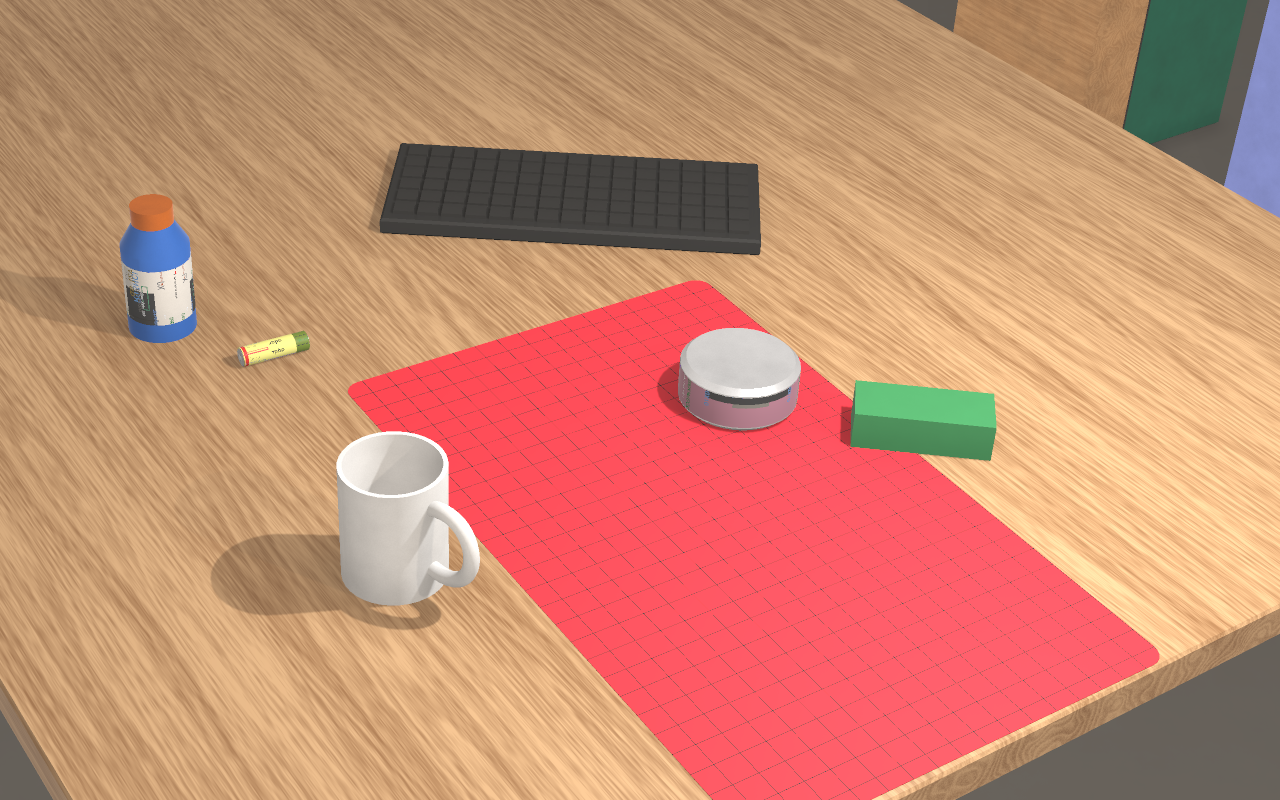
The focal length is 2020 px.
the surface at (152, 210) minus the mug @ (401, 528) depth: 0.21 m
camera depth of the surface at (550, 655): 1.21 m
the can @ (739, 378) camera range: 1.40 m
